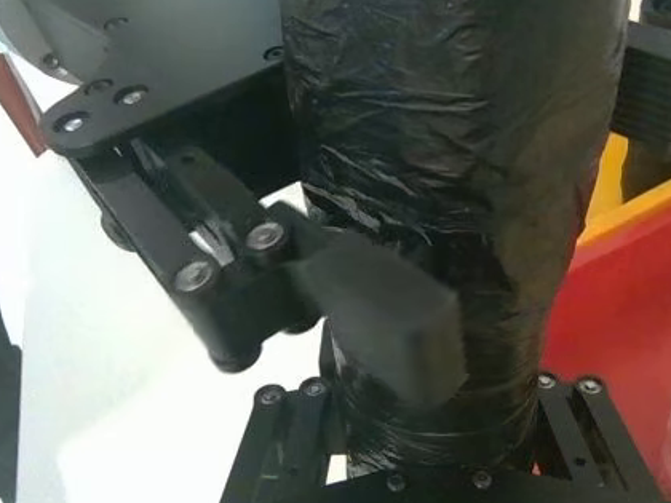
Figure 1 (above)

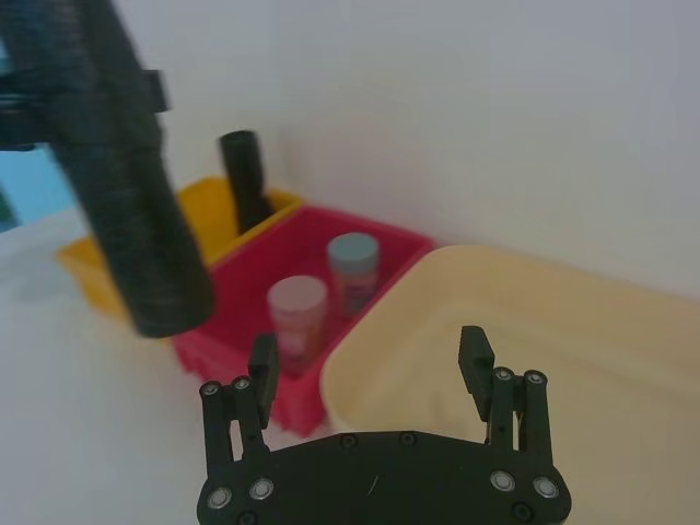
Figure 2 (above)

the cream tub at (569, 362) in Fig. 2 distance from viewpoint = 394 millimeters
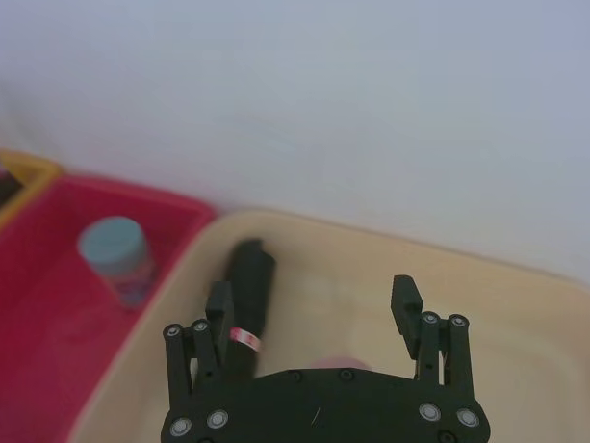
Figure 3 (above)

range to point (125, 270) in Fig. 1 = 511 millimeters
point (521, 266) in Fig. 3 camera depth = 301 millimeters
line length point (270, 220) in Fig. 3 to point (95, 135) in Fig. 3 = 194 millimeters
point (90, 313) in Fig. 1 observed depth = 490 millimeters
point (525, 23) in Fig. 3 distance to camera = 186 millimeters
